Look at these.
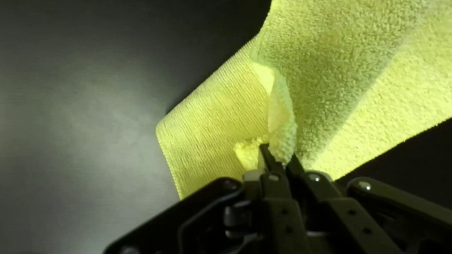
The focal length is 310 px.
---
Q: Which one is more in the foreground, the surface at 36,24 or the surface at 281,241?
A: the surface at 281,241
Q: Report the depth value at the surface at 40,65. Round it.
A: 10 inches
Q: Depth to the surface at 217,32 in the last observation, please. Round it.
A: 9 inches
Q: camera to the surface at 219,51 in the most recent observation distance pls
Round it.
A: 10 inches
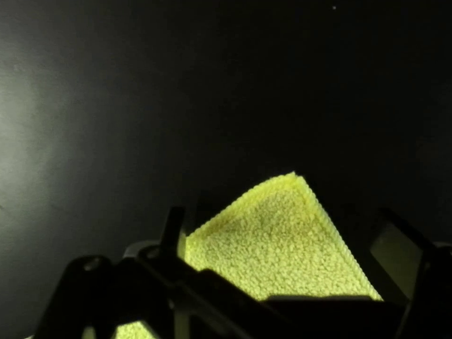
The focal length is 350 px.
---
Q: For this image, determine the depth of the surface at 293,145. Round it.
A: 7 inches
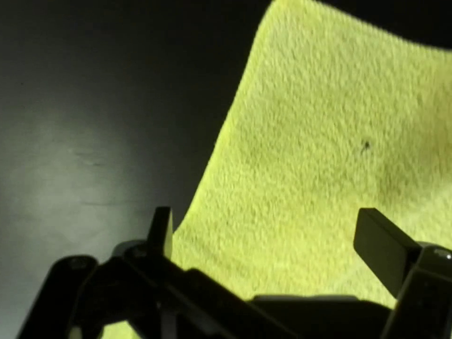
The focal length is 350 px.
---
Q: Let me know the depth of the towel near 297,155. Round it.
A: 8 inches
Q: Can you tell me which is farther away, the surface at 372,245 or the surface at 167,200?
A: the surface at 167,200
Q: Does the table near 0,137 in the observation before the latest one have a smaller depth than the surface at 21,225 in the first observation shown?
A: yep
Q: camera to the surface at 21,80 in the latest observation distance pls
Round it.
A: 8 inches
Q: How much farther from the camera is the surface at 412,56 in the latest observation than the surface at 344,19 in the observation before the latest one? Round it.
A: 1 inch
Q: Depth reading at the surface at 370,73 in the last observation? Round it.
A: 8 inches
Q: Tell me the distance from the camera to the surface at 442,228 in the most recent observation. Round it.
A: 8 inches
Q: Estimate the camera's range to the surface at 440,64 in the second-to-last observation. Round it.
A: 7 inches
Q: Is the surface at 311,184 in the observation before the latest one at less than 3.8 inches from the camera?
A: nope
